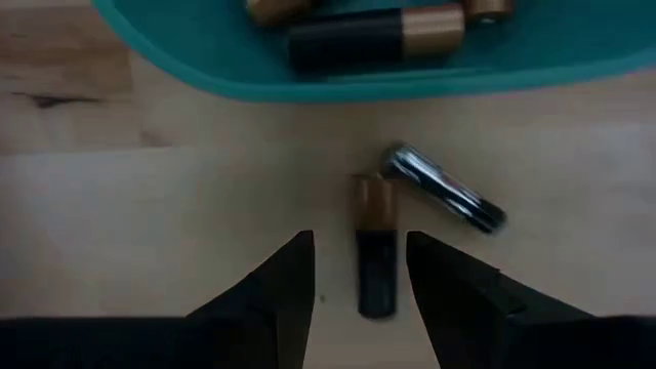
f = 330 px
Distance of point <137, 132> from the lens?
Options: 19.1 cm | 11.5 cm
11.5 cm
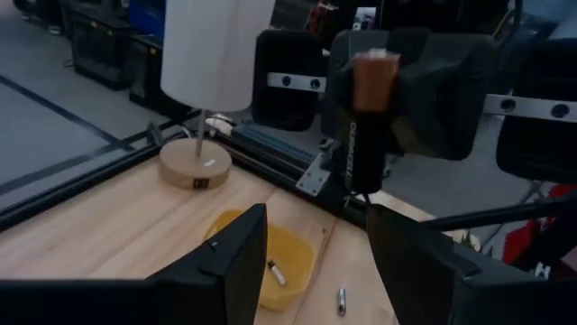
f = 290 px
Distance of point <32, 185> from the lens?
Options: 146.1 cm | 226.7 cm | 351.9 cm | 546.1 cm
146.1 cm
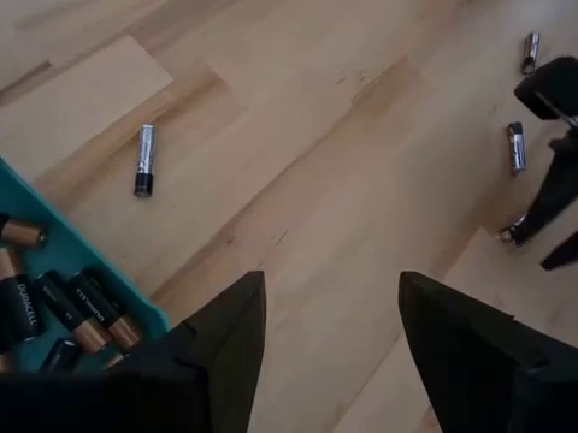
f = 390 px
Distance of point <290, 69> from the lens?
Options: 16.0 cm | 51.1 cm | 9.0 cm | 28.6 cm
28.6 cm
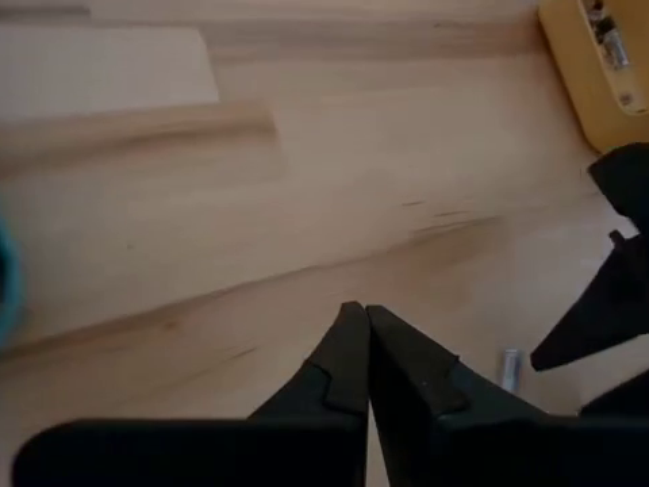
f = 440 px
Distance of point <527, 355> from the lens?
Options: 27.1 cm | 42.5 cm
27.1 cm
